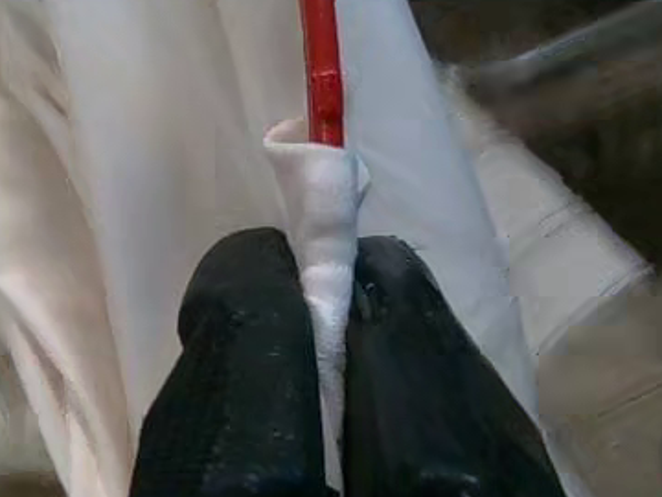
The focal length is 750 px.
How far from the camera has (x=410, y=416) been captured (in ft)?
0.212

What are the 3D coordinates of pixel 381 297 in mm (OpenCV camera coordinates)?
(5, 5, 76)

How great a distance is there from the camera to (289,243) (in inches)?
3.29

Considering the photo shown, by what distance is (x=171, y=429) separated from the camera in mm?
64

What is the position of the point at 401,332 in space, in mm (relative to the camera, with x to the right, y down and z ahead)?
(7, 8, 72)

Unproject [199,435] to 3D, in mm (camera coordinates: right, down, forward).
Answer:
(-11, 16, 62)

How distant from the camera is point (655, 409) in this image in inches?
38.71

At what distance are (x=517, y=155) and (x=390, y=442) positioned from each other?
25.8cm

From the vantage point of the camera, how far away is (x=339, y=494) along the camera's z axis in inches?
2.86

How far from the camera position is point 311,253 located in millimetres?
80

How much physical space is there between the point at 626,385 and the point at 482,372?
1019mm

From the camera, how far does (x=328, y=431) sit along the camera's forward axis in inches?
2.94

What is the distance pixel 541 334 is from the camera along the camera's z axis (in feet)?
0.863

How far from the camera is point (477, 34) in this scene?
85.5 centimetres
